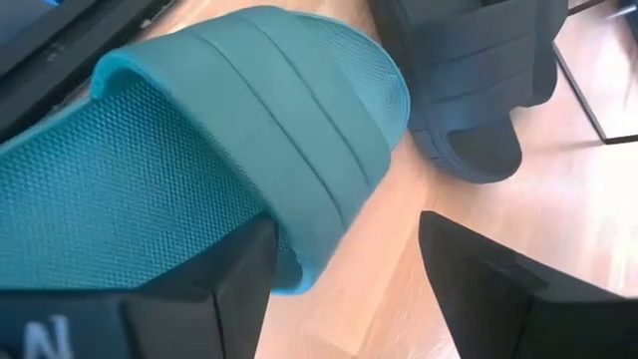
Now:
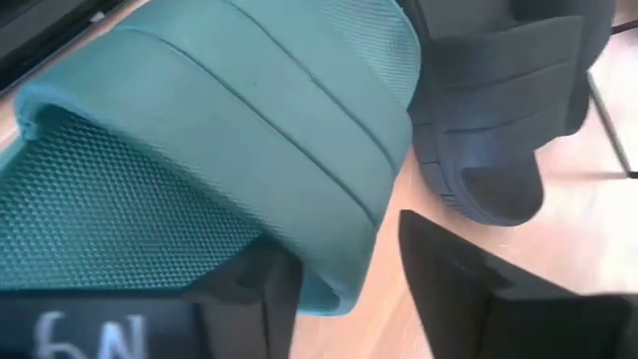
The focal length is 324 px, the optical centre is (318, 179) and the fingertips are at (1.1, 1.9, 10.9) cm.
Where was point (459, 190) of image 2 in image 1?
[446, 152]
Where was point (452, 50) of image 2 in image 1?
[429, 30]
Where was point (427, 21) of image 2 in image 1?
[407, 13]
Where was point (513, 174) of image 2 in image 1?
[492, 134]
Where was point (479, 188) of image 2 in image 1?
[464, 149]
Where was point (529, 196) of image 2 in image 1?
[509, 155]
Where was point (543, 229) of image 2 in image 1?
[527, 190]
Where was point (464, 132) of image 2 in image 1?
[446, 100]
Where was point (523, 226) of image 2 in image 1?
[507, 183]
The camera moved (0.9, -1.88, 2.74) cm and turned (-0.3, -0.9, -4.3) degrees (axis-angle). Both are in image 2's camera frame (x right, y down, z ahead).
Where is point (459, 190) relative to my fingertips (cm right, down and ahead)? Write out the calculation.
In image 1: (446, 152)
Lens distortion: small
Corrected for the turn = (446, 152) rotated by (0.3, 0.9, 4.3) degrees = (454, 160)
Disparity in y = 160 - 190 = -30 px
Pixels from centre = 160 - 179 = -19 px
Depth = (focal length × move down - pixels from centre × move ahead) / disparity = (324 × (-1.88) - (-19) × 2.74) / (-30) = (-609.12 - (-52.06)) / (-30) = -557.06 / (-30) = 18.6 cm
Right of the camera = (x - centre x) × depth / focal length = (459 - 318) × 18.6 / 324 = 8.1 cm
Down from the camera = (y - centre y) × depth / focal length = (190 - 179) × 18.6 / 324 = 0.6 cm
Offset = (right, down, depth) - fingertips = (8.1, 0.6, 18.6) - (1.1, 1.9, 10.9) = (7.0, -1.3, 7.7) cm
Would the fingertips close on that exact spot? no
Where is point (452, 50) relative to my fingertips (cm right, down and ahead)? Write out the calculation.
In image 1: (429, 30)
Lens distortion: small
Corrected for the turn = (429, 30) rotated by (0.3, 0.9, 4.3) degrees = (446, 36)
Disparity in y = 36 - 50 = -14 px
Pixels from centre = 36 - 179 = -143 px
Depth = (focal length × move down - pixels from centre × move ahead) / disparity = (324 × (-1.88) - (-143) × 2.74) / (-14) = (-609.12 - (-391.82)) / (-14) = -217.3 / (-14) = 15.5 cm
Right of the camera = (x - centre x) × depth / focal length = (452 - 318) × 15.5 / 324 = 6.4 cm
Down from the camera = (y - centre y) × depth / focal length = (50 - 179) × 15.5 / 324 = -6.2 cm
Offset = (right, down, depth) - fingertips = (6.4, -6.2, 15.5) - (1.1, 1.9, 10.9) = (5.3, -8.1, 4.6) cm
Would the fingertips close on that exact spot? no
